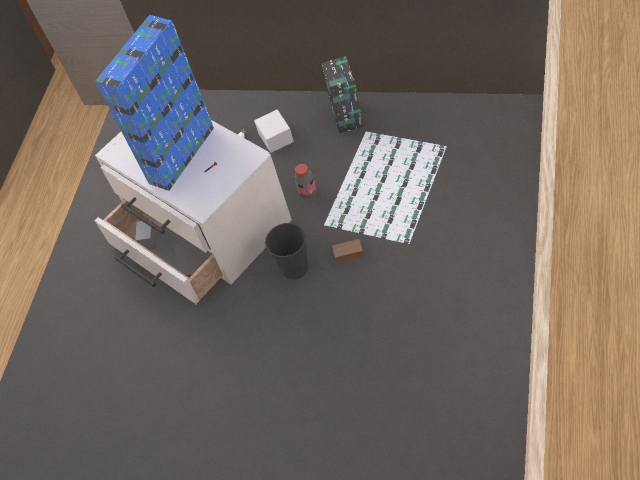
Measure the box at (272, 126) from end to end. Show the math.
True span ≈ 8.9 cm
Opposite edges: (266, 115), (282, 146)
Span in pixels = √((282 − 266)² + (146 − 115)²) = 35 px
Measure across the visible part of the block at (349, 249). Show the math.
True span ≈ 6.3 cm
Opposite edges: (334, 254), (361, 247)
Span in pixels = √((361 − 334)² + (254 − 247)²) = 28 px
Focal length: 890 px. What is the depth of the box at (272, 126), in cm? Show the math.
Depth = focal length × true span ÷ span in pixels = 890 × 8.9 ÷ 35 = 226.3 cm
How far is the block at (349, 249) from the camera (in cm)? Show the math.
Depth = focal length × true span ÷ span in pixels = 890 × 6.3 ÷ 28 = 200.2 cm
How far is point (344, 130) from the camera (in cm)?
223.7
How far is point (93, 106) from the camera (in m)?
3.49
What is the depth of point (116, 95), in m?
1.67
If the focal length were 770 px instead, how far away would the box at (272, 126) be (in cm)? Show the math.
Depth = focal length × true span ÷ span in pixels = 770 × 8.9 ÷ 35 = 195.8 cm
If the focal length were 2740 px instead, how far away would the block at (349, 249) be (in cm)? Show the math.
Depth = focal length × true span ÷ span in pixels = 2740 × 6.3 ÷ 28 = 616.5 cm
